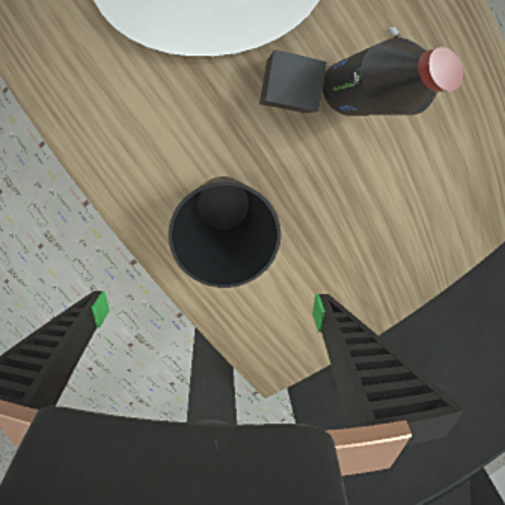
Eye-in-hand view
How far must the end effector move forward until its tips are level with the cup at (223, 234)? Roughly is fine.
212 millimeters
Is the bottle at (391, 79) or the cube at (293, 82) nearer my end effector?
the bottle
Find the distance between the spot at (160, 199) and the camera. Roughly is fine.
355 millimeters
Estimate how much forward motion is left before the fingertips draw even with the spot at (439, 162). Roughly is fine.
252 millimeters
Work out how the tool tip must move in its own frame to touch the spot at (100, 127). Roughly is fine.
142 millimeters to the left; 74 millimeters up; 226 millimeters forward
How much should the hand move in the plane at right angles to the fingers to point right at the spot at (439, 162)? Roughly is fine.
272 millimeters to the right; 40 millimeters up
